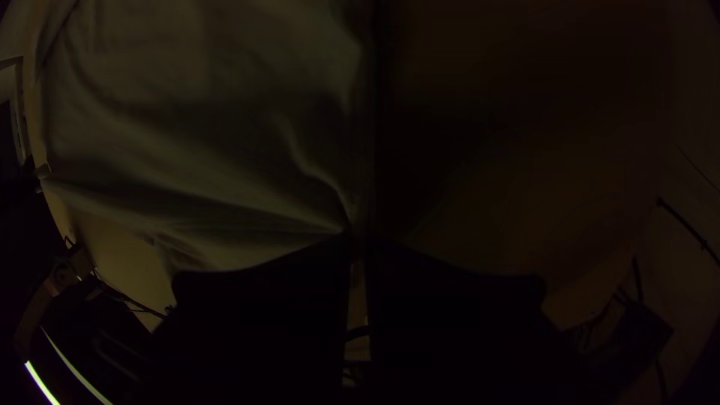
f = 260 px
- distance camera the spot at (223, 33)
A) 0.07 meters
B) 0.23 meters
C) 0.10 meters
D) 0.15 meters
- C
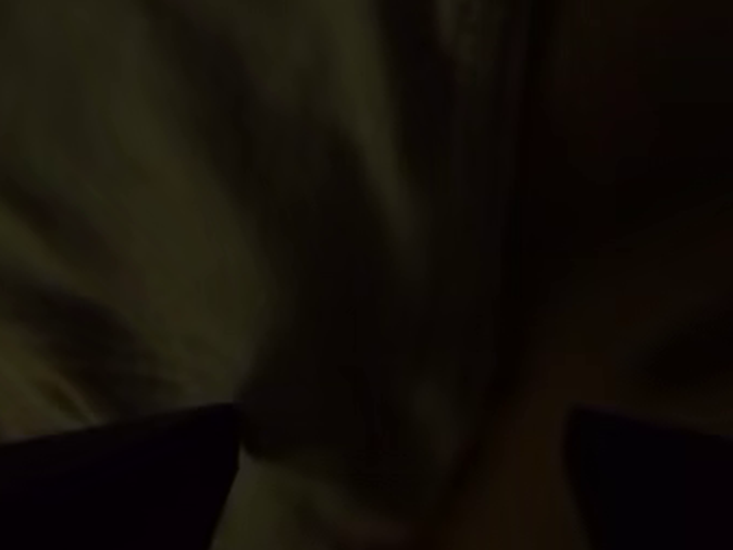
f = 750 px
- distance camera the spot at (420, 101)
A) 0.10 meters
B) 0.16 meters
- A
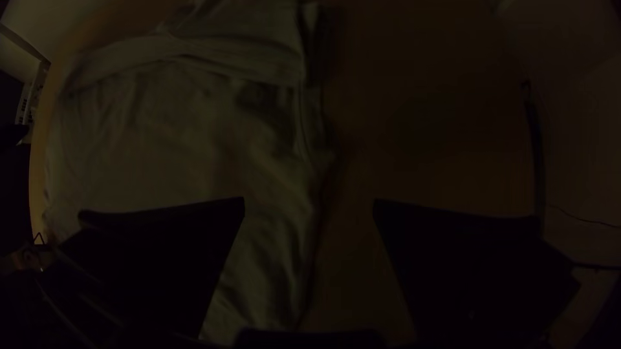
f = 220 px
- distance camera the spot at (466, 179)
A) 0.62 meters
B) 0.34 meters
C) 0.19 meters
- C
